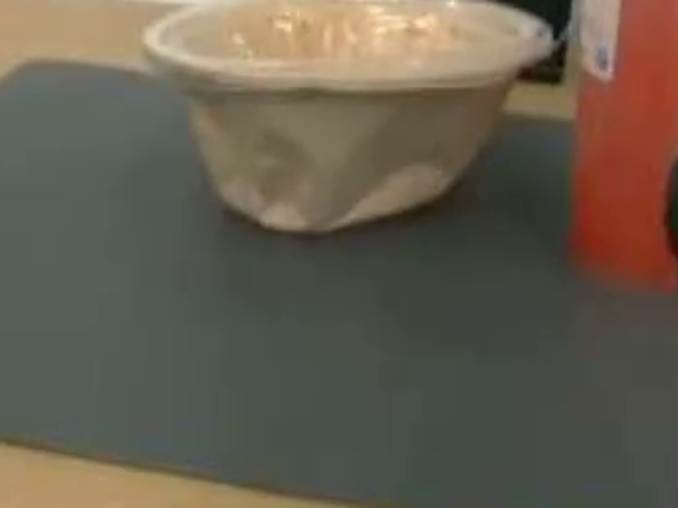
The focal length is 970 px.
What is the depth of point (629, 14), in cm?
39.3
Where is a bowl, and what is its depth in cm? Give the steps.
Pixel: (341, 100)
Edges: (192, 131), (520, 71)
Apparent size = √((520 - 192)² + (131 - 71)²) = 333 px
Actual size ≈ 14.7 cm
Depth = focal length · actual size / apparent size = 970 · 14.7 / 333 = 42.8 cm
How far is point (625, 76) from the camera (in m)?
0.399
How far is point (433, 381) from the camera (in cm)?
34.4
